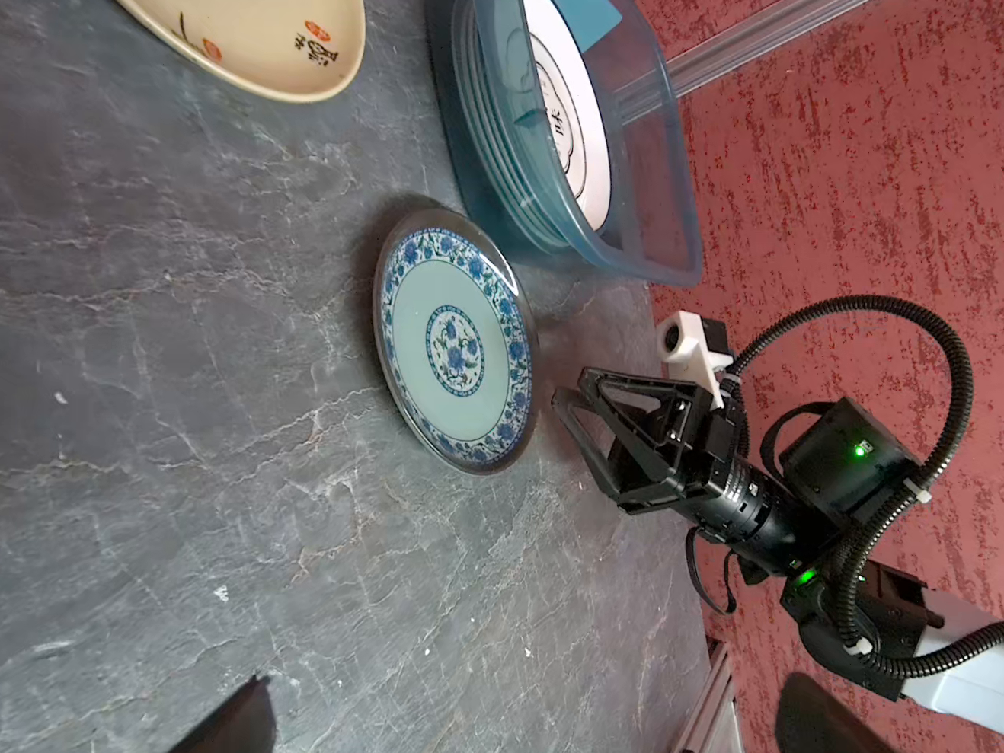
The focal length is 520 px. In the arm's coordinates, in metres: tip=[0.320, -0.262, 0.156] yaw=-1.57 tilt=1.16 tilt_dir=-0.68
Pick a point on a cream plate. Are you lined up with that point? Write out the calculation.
Cream plate: pixel (265, 20)
Going straight down, the gripper lands at: (156, 662)
Offset right in the picture ≈ -0.011 m, after correcting for the viewing angle (in raw pixels, the point is right of the landing spot)
Offset up in the picture ≈ 0.258 m
Picture right, in the arm's axes = (cos(yaw), sin(yaw)) = (cos(-1.57), sin(-1.57)) = (0.001, -1.000)
Picture up, in the arm's axes = (-sin(yaw), cos(yaw)) = (1.000, 0.001)
Move = offset right × picture right + offset up × picture up = -0.011 × (0.001, -1.000) + 0.258 × (1.000, 0.001) = (0.258, 0.011) m
New position = tip + move = (0.320, -0.262) + (0.258, 0.011) = (0.578, -0.251) m
Distance to move = √(0.258² + 0.011²) = 0.258 m
Lined up (within 0.02 m)? 0.258 ≥ 0.02, so no
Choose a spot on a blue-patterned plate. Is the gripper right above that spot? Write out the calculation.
Blue-patterned plate: pixel (452, 318)
Going straight down, the gripper lands at: (156, 662)
Offset right in the picture ≈ 0.127 m
Offset up in the picture ≈ 0.174 m
Picture right, in the arm's axes = (cos(yaw), sin(yaw)) = (cos(-1.57), sin(-1.57)) = (0.001, -1.000)
Picture up, in the arm's axes = (-sin(yaw), cos(yaw)) = (1.000, 0.001)
Move = offset right × picture right + offset up × picture up = 0.127 × (0.001, -1.000) + 0.174 × (1.000, 0.001) = (0.174, -0.127) m
New position = tip + move = (0.320, -0.262) + (0.174, -0.127) = (0.494, -0.389) m
Distance to move = √(0.174² + (-0.127)²) = 0.215 m
Lined up (within 0.02 m)? 0.215 ≥ 0.02, so no
